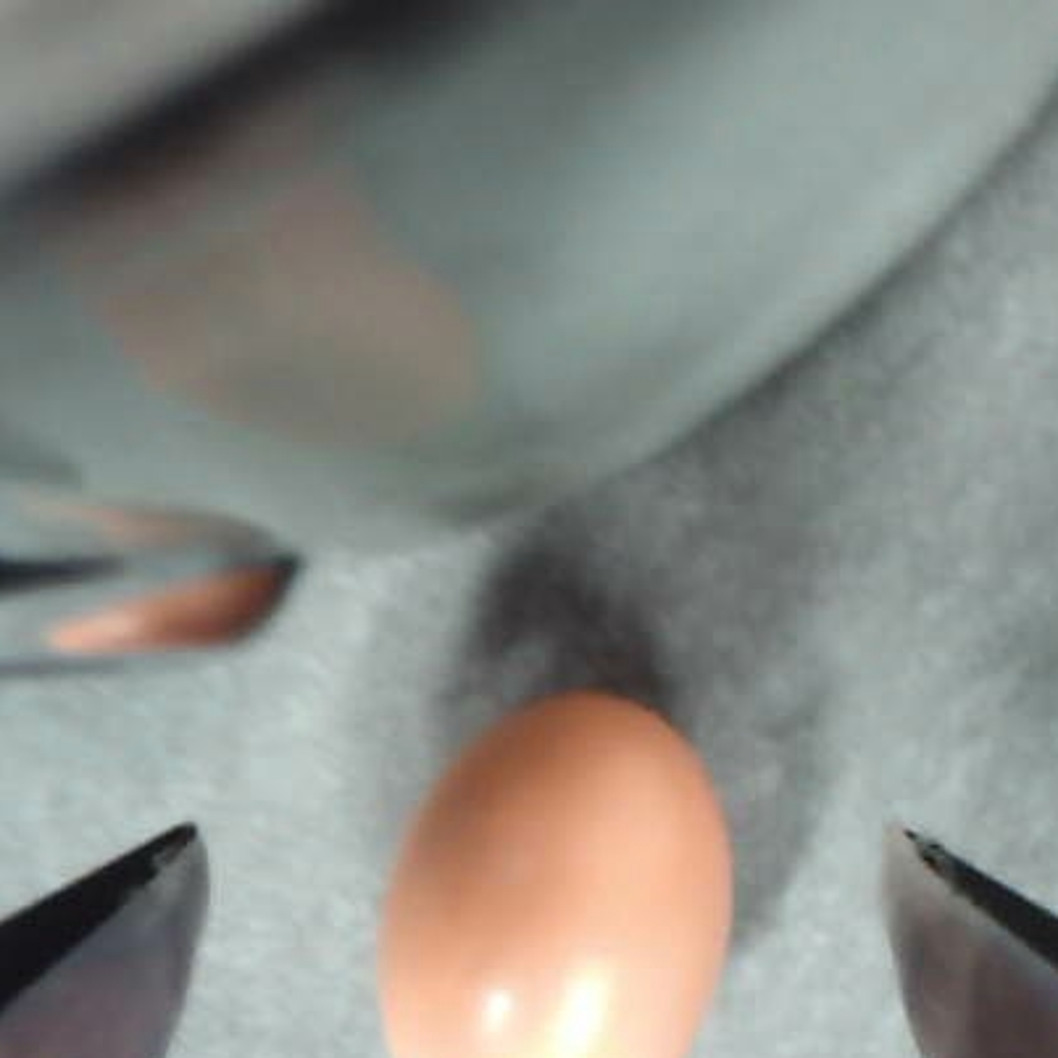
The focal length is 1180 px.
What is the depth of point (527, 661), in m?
0.168
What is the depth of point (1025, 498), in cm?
15.8
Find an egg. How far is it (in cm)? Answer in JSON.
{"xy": [559, 922], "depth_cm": 13.5}
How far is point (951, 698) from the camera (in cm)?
16.2
